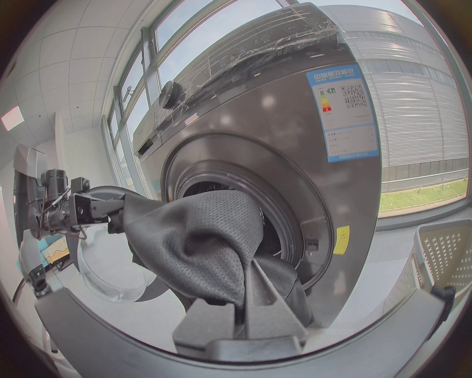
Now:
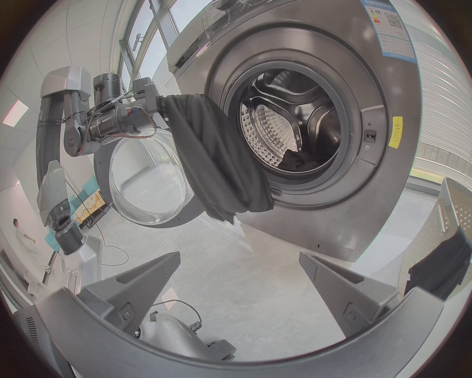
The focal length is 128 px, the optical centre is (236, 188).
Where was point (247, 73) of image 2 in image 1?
[191, 181]
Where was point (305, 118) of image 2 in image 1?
hidden
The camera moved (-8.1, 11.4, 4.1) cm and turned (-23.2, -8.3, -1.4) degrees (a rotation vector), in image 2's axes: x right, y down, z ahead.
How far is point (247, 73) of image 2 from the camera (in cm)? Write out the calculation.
Match in image 1: (191, 181)
Lens distortion: too large to triangulate
Depth by eye ≈ 20.9 cm
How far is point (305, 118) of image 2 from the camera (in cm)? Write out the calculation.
Match in image 1: hidden, so can't triangulate
Depth by eye ≈ 41.8 cm
